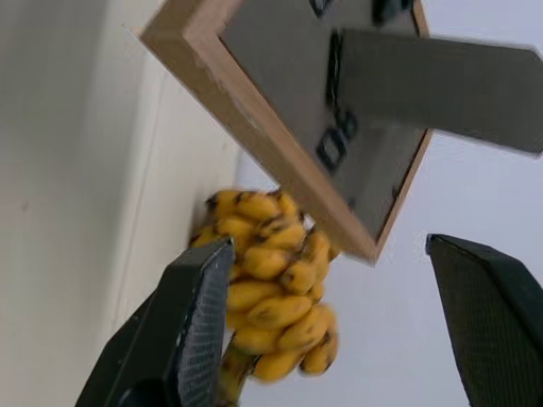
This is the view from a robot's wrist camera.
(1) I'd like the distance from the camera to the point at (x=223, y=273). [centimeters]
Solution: Approx. 9.2 cm.
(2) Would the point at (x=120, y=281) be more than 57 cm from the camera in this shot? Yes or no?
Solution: No.
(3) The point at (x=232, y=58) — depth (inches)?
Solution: Approx. 5.3 in.
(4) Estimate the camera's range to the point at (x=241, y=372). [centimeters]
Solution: Approx. 50.1 cm.
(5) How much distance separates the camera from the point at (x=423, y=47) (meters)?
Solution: Approx. 0.172 m.
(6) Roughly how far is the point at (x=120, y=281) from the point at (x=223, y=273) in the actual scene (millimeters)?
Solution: Approx. 240 mm.
